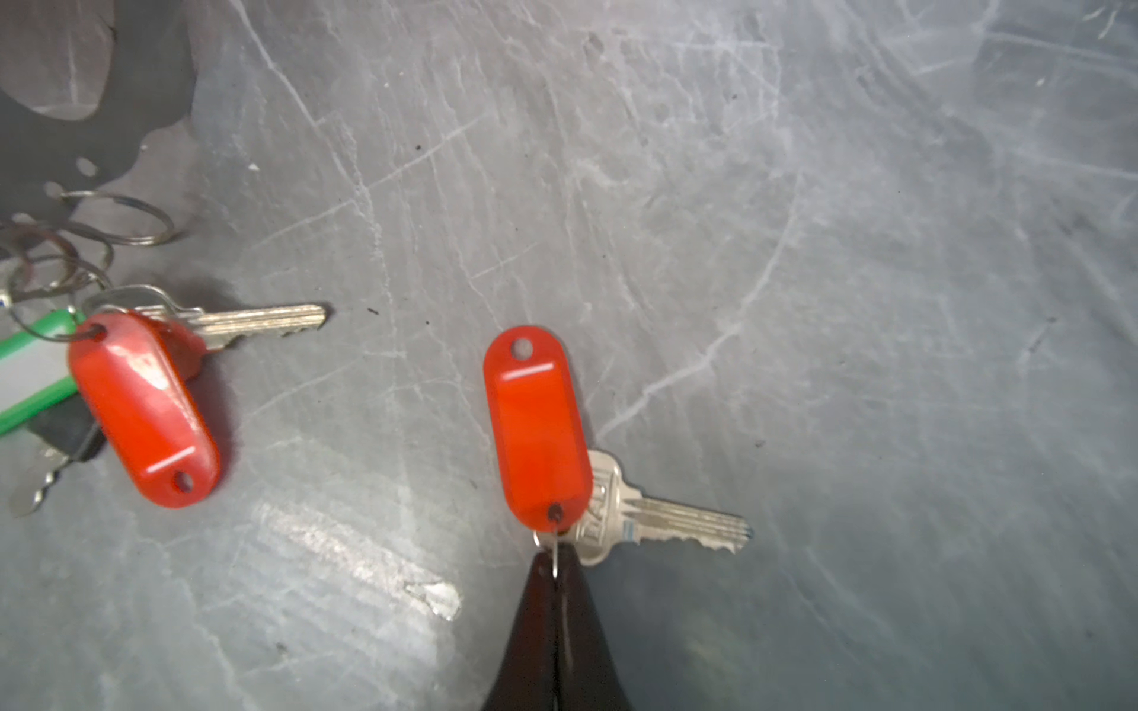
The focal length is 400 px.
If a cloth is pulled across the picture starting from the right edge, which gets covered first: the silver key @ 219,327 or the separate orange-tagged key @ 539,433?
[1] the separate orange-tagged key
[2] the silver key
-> 1
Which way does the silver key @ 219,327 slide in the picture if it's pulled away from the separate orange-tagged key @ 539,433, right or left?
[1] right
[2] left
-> 2
